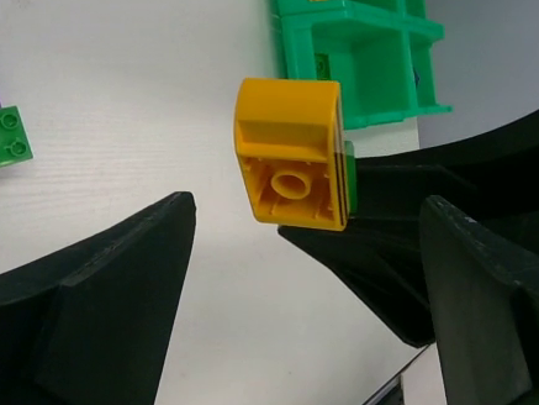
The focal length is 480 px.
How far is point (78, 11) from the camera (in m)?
0.338
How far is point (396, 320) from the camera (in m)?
0.203
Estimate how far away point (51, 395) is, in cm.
7.3
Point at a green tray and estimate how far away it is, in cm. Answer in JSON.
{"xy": [374, 54], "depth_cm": 61.8}
